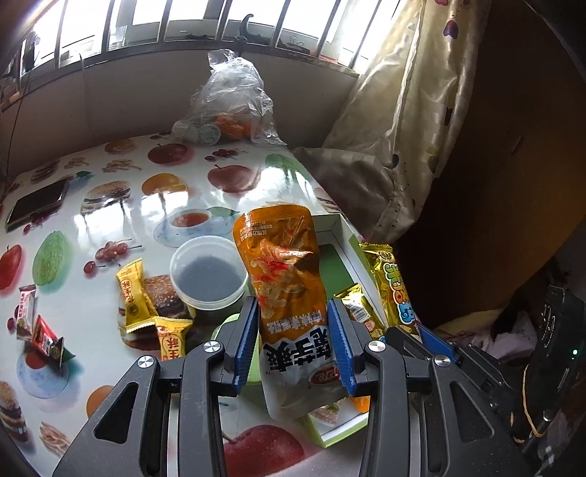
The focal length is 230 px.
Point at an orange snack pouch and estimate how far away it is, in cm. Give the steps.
Pixel: (275, 240)
Opposite edges: (260, 316), (325, 303)
Span in the image = √((325 − 260)² + (316 − 303)²) = 66 px
Physical span ≈ 3.5 cm
Depth = focal length × physical span ÷ span in the image = 230 × 3.5 ÷ 66 = 12.2 cm
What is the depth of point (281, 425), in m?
0.16
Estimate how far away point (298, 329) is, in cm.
10.8
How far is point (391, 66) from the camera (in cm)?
46.8
